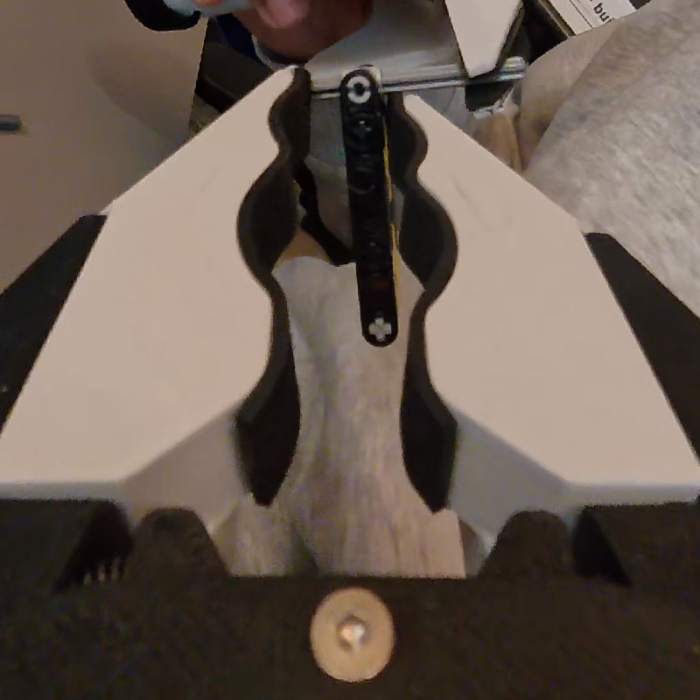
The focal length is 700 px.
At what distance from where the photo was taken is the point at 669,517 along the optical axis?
0.068m

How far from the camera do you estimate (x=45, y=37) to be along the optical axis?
268mm

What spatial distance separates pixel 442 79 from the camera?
140mm

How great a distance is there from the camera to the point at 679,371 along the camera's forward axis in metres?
0.077

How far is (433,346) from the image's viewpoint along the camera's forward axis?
0.080 meters

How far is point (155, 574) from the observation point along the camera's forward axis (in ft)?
0.210

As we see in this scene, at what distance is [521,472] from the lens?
0.072 meters
